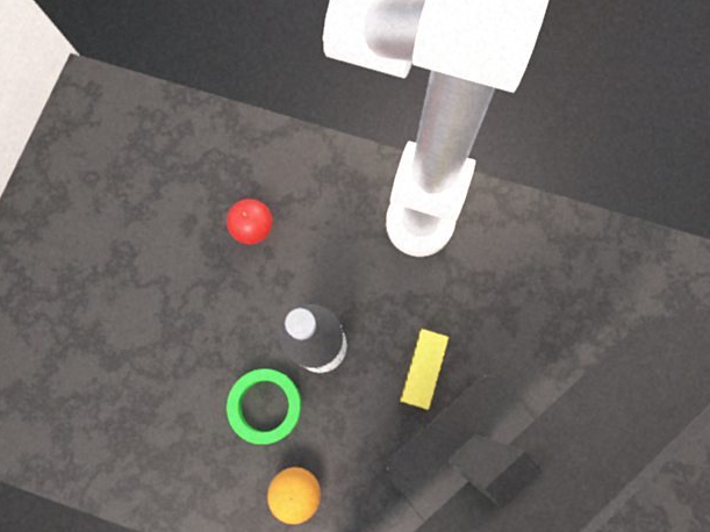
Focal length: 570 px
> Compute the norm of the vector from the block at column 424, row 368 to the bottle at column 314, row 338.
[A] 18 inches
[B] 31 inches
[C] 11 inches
[C]
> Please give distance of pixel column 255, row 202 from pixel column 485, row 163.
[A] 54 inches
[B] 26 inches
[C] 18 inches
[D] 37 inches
[D]
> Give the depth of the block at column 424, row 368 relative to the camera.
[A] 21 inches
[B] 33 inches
[B]
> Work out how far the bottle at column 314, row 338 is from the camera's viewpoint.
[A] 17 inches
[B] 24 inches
[B]
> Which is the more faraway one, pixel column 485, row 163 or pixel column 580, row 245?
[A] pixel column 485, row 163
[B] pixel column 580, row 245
[A]
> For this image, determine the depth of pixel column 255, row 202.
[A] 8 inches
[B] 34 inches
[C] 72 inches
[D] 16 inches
[B]
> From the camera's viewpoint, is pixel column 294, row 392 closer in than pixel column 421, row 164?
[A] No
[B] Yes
[A]
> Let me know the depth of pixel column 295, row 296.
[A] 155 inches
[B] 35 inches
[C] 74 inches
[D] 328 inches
[B]
